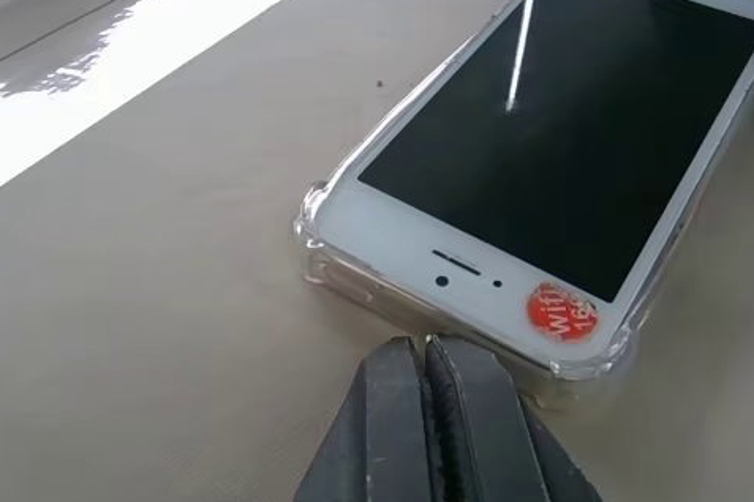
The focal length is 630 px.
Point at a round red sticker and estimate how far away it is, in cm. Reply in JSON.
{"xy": [560, 311], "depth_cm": 10.6}
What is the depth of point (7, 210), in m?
0.121
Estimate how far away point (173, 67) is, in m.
0.145
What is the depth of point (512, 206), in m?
0.117
